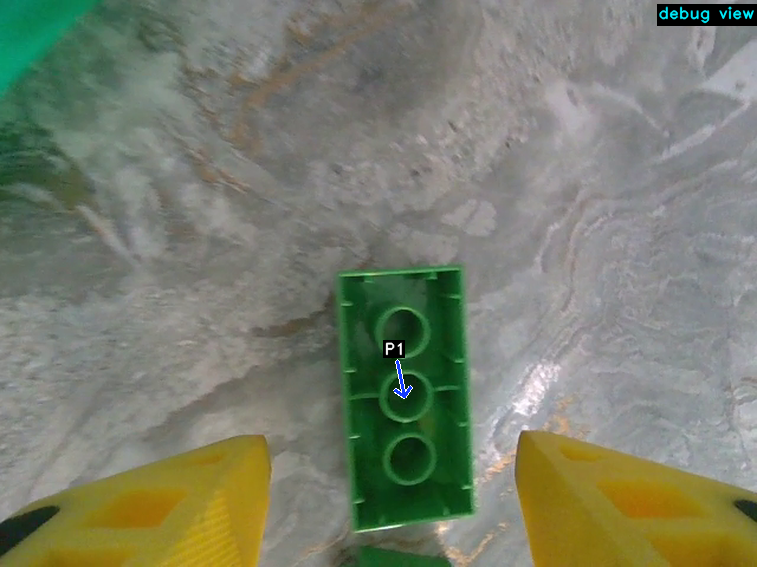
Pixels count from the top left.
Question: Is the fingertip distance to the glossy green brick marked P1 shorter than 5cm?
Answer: yes

